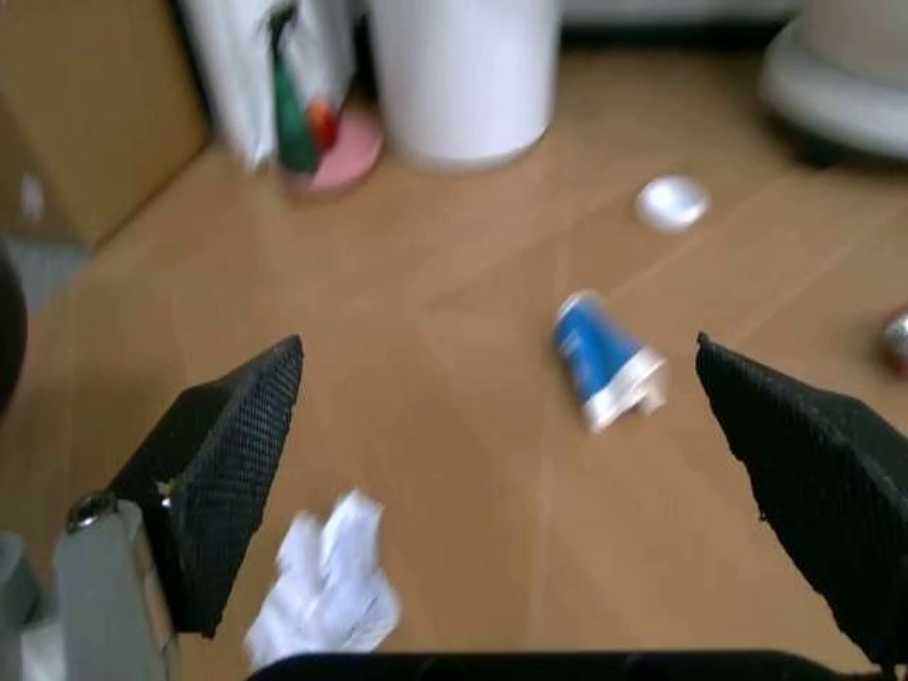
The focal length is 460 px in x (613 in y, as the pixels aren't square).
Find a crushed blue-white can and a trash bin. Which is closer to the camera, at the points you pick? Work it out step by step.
Crushed blue-white can: at (619, 375), depth ≈ 47.4 cm
Trash bin: at (464, 67), depth ≈ 75.2 cm
Compare the depths: 47.4 < 75.2
Closer: crushed blue-white can
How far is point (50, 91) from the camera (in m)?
0.691
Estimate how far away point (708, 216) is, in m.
0.698
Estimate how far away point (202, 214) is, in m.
0.822
